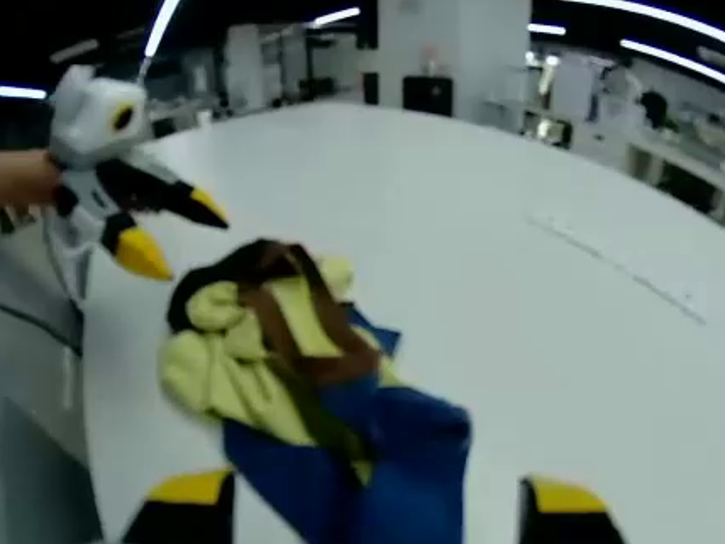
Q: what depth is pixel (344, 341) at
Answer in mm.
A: 217mm.
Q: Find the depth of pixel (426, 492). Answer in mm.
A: 143mm.
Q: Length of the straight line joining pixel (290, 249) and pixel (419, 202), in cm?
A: 29.1cm.
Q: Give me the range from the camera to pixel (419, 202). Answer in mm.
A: 519mm.
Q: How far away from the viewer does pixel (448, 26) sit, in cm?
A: 220.0cm.
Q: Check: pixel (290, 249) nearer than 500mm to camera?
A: Yep.
